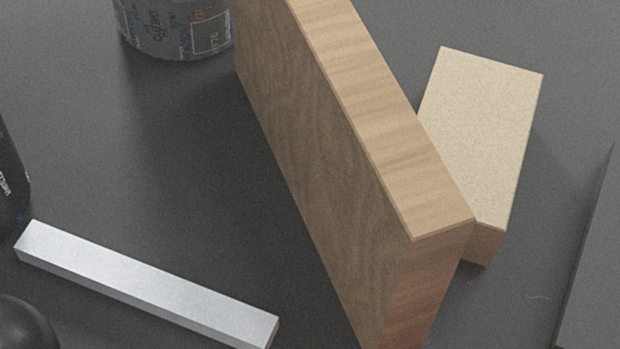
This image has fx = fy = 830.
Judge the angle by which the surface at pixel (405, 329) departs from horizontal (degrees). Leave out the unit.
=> 90
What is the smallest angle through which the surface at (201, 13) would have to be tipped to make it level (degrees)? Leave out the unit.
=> 90
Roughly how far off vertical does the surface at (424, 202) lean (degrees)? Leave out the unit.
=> 90
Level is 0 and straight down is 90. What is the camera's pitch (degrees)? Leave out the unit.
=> 57
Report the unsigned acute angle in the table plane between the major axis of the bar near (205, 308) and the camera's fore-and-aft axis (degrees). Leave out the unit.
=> 72
